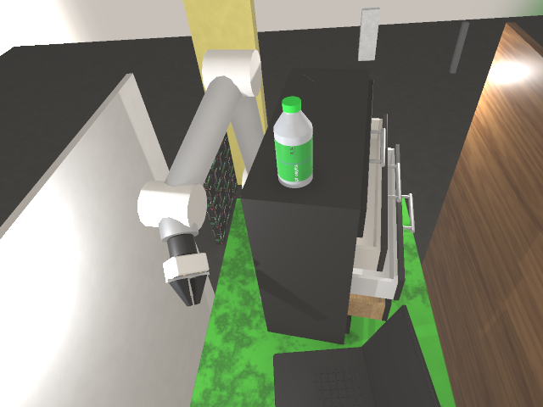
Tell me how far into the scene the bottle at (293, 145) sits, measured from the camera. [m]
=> Estimated at 0.587 metres.
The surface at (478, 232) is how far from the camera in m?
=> About 1.051 metres.
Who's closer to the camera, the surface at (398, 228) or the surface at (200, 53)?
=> The surface at (398, 228) sits closer.
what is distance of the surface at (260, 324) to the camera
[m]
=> I'd estimate 1.025 metres.
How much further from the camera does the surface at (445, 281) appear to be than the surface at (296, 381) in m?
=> 0.431 metres behind.
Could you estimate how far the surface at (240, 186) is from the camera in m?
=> The surface at (240, 186) sits about 2.713 metres away.
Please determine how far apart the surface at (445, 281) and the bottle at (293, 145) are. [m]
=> Approximately 1.029 metres.
